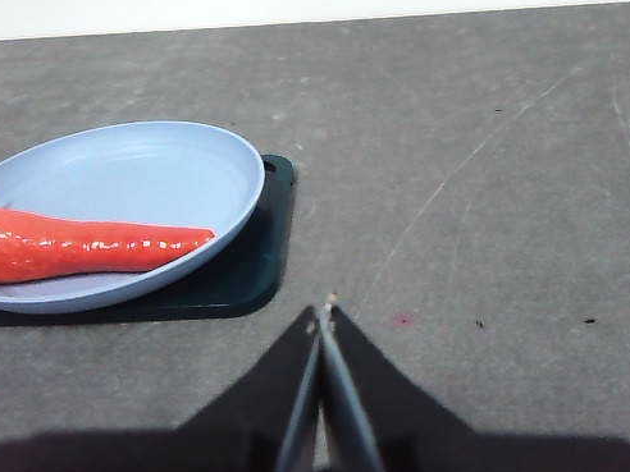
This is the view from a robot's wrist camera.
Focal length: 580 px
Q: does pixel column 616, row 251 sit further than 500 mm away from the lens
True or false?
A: False.
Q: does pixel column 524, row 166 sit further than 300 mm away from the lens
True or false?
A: True.
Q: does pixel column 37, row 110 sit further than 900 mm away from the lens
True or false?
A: False.
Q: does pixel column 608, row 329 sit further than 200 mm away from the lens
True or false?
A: True.
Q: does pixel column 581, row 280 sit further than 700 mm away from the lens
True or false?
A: False.
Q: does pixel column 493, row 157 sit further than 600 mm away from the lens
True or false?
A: False.
